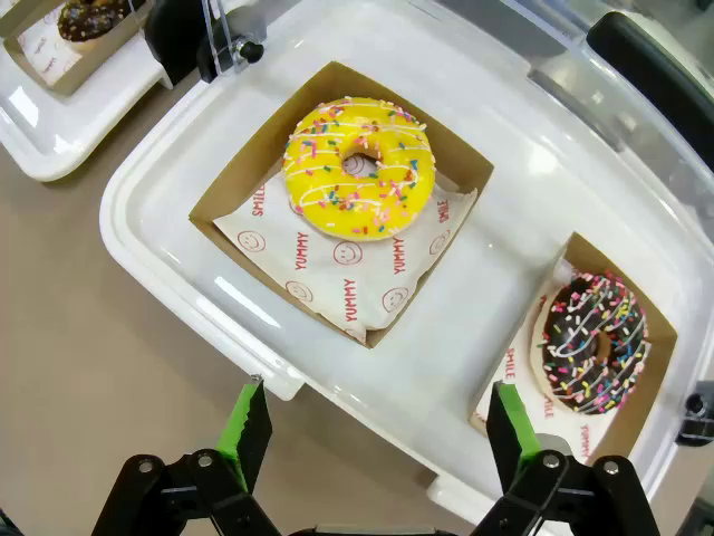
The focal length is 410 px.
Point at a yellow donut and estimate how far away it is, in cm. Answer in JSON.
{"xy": [350, 207], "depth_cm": 22.3}
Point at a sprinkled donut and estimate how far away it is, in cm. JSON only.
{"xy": [591, 348], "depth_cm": 22.0}
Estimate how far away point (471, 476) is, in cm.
22.7
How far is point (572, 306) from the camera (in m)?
0.225
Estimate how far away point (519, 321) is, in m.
0.240
